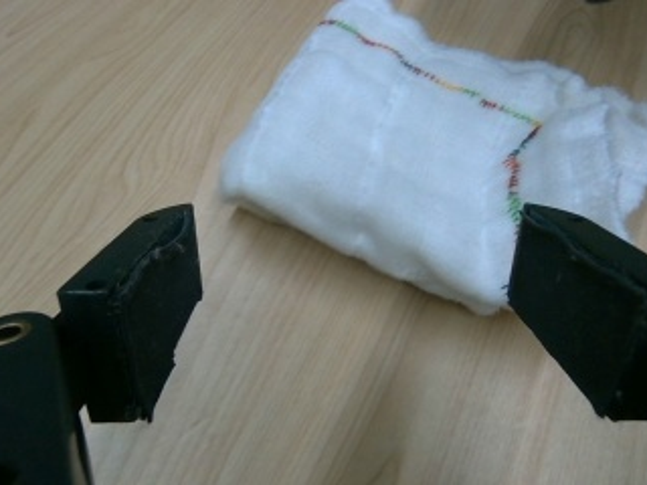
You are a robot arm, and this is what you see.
Question: Find the distance between pixel <546, 162> and the camera.
Answer: approx. 14.9 cm

Question: Give me the depth of pixel <350, 213>.
Answer: approx. 15.4 cm

Question: Let me know the depth of pixel <561, 144>.
Answer: approx. 15.0 cm

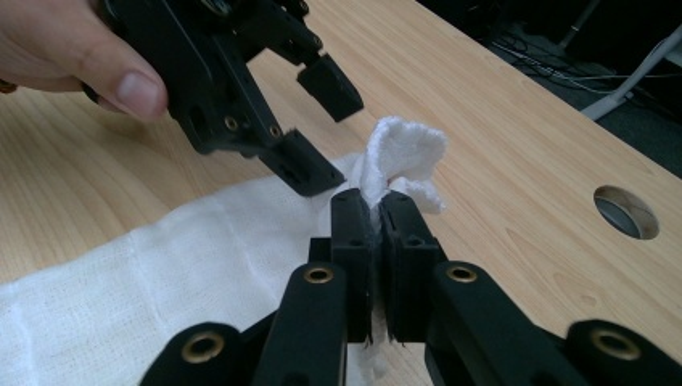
Question: Find the distance between pixel <488, 193> and the camera.
Answer: approx. 25.5 cm

Question: Give me the depth of pixel <272, 34>.
Answer: approx. 17.9 cm

Question: Let me know the depth of pixel <71, 243>.
Answer: approx. 18.5 cm

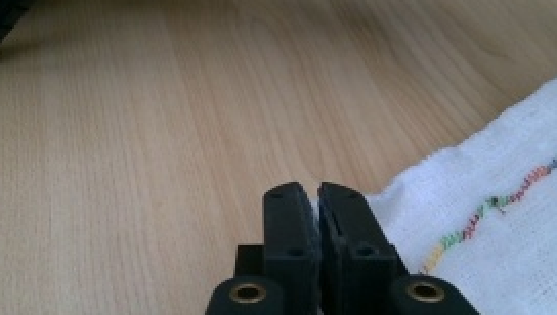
Question: Find the distance between pixel <242, 88> and the camera.
Answer: approx. 21.0 cm

Question: Give me the depth of pixel <490, 95>.
Answer: approx. 22.8 cm

Question: Let me know the depth of pixel <44, 160>.
Answer: approx. 17.4 cm

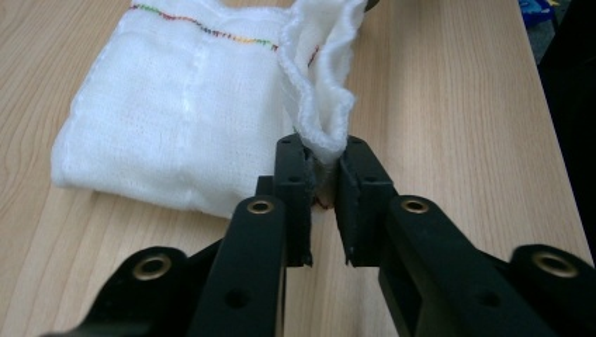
Question: Find the distance between pixel <308, 296> and the camera.
Answer: approx. 12.3 cm

Question: Give me the depth of pixel <370, 252>.
Answer: approx. 8.3 cm

Question: Let me know the depth of pixel <390, 243>.
Answer: approx. 7.8 cm

